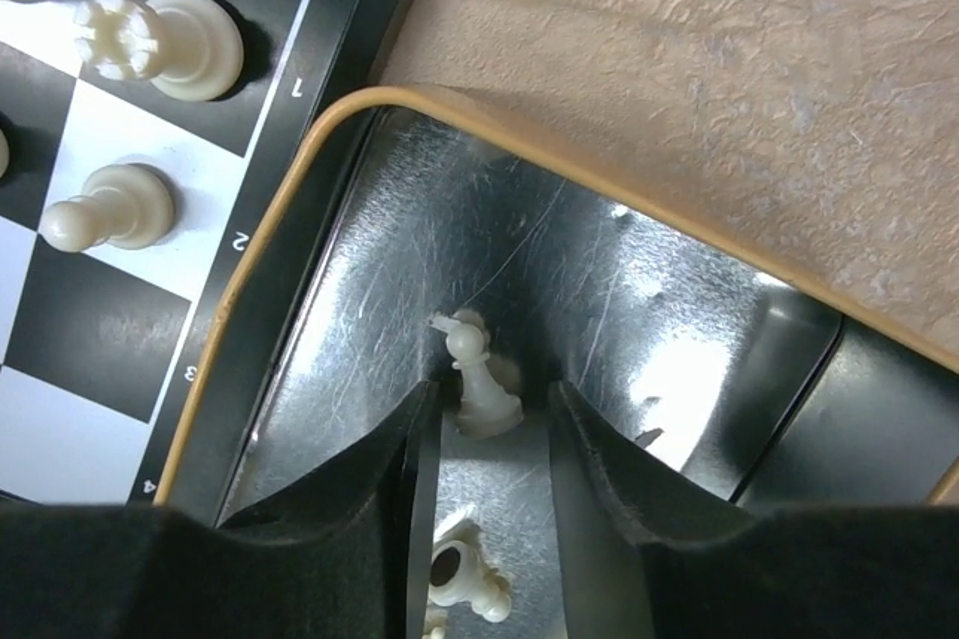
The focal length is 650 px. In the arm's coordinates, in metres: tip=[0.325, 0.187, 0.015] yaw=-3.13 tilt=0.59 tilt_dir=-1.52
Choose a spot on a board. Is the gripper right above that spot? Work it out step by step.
Board: at (30, 343)
Spot straight below the gripper: (493, 393)
Gap right in the picture ≈ -0.095 m
Gap up in the picture ≈ 0.017 m
Picture right, in the arm's axes = (cos(yaw), sin(yaw)) = (cos(-3.13), sin(-3.13)) = (-1.000, -0.012)
Picture up, in the arm's axes = (-sin(yaw), cos(yaw)) = (0.012, -1.000)
Move = gap right · picture right + gap up · picture up = -0.095 · (-1.000, -0.012) + 0.017 · (0.012, -1.000) = (0.095, -0.016) m
Target = tip + move = (0.325, 0.187) + (0.095, -0.016) = (0.420, 0.171) m
Length of the move = √(0.095² + (-0.016)²) = 0.096 m
Lined up (within 0.02 m)? 0.096 ≥ 0.02, so no
